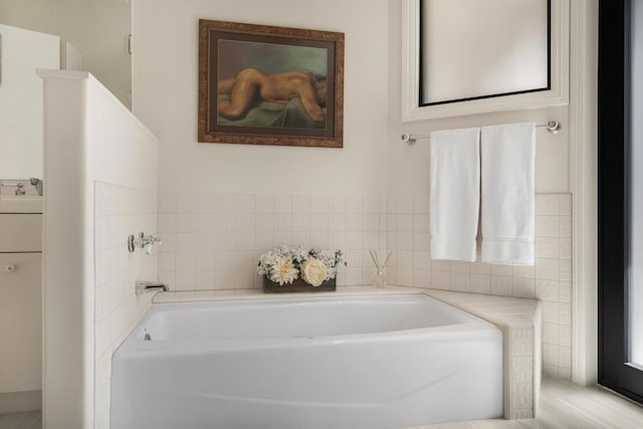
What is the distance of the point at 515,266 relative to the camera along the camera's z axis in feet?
7.38

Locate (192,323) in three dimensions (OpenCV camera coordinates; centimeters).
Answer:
(-67, 57, 209)

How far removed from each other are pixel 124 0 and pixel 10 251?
1527 millimetres

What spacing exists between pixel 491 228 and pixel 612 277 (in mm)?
594

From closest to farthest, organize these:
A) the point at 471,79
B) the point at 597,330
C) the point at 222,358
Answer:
1. the point at 222,358
2. the point at 597,330
3. the point at 471,79

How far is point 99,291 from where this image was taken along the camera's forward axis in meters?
1.30

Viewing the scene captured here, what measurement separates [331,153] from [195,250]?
1.05 metres

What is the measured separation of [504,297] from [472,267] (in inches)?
9.5

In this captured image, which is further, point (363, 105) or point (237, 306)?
point (363, 105)

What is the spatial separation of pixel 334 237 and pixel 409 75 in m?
1.14

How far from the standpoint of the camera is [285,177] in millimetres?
2535

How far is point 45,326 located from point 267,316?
1.15 metres

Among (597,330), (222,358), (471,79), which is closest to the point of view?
(222,358)

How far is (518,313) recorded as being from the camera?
6.18 ft

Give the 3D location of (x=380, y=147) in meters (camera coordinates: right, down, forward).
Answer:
(0.39, -0.45, 2.67)

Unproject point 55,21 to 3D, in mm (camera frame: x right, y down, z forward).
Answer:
(-1440, -1045, 2166)

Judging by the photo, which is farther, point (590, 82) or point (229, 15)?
point (229, 15)

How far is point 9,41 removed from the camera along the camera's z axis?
2027 mm

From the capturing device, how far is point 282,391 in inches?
60.1

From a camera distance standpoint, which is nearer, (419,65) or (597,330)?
(597,330)

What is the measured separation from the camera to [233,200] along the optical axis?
247 cm

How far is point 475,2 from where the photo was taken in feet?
7.85

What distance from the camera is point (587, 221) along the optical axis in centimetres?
205
